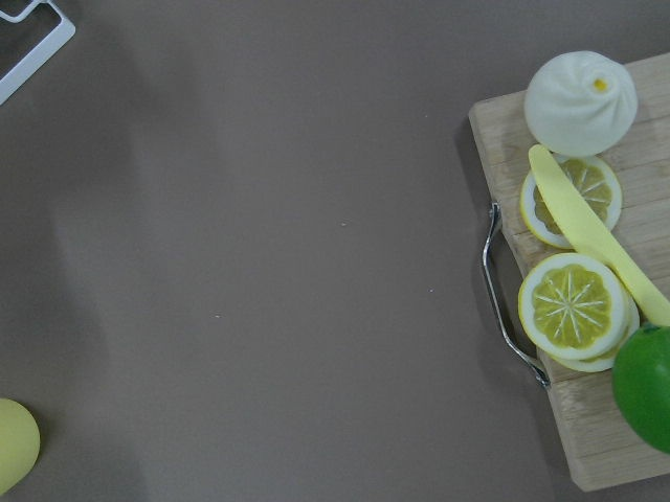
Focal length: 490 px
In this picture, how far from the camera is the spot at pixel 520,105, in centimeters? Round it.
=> That's 30 centimeters.
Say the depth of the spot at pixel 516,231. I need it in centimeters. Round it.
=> Roughly 30 centimeters from the viewpoint.
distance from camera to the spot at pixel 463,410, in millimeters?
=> 304 millimeters from the camera.
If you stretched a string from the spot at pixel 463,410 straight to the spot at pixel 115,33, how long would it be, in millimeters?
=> Approximately 345 millimeters.
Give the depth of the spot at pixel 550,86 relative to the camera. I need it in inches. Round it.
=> I'd estimate 11 inches.
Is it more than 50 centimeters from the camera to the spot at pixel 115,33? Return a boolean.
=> false
